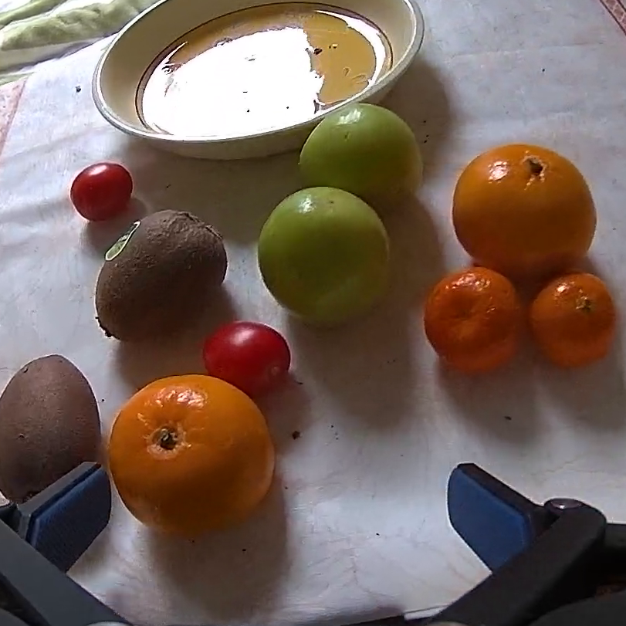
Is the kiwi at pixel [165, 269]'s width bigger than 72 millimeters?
no

